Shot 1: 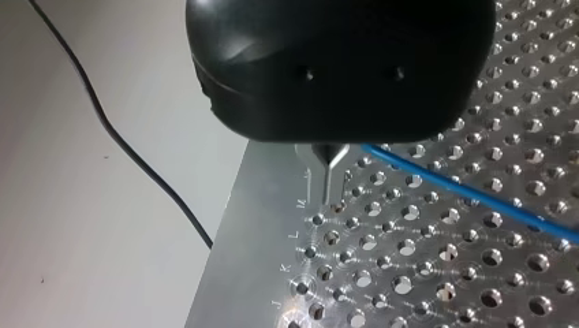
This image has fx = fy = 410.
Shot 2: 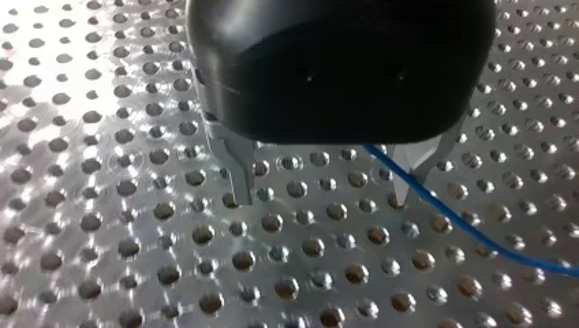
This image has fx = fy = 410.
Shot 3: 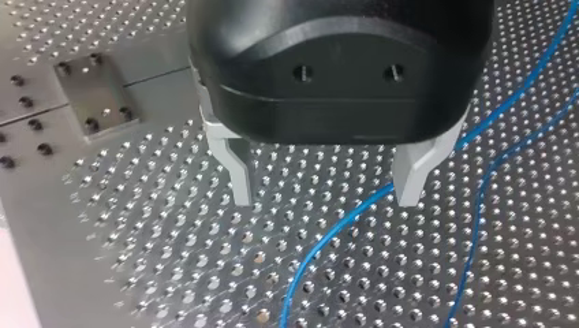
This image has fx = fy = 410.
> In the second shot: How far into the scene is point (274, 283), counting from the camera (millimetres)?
About 161mm
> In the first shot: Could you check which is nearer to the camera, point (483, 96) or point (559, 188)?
Point (559, 188)
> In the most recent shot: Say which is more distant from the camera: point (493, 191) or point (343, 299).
Point (493, 191)
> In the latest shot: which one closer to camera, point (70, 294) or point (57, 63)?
Point (70, 294)
